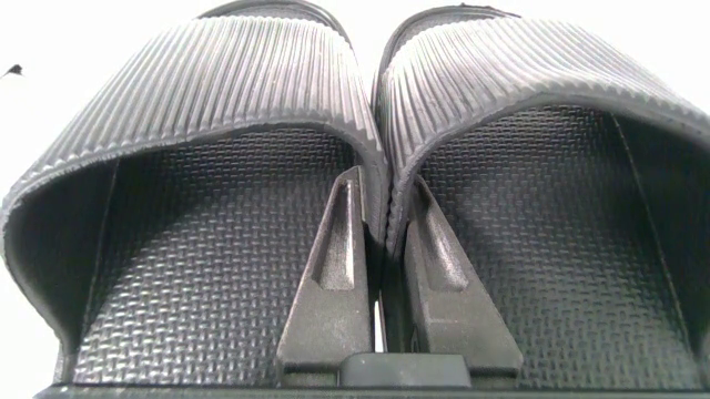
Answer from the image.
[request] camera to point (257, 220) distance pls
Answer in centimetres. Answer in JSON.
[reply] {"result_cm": 16.9}
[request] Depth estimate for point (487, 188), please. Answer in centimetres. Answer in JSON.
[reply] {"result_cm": 17.9}
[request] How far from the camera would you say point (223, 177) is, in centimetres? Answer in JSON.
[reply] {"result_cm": 17.3}
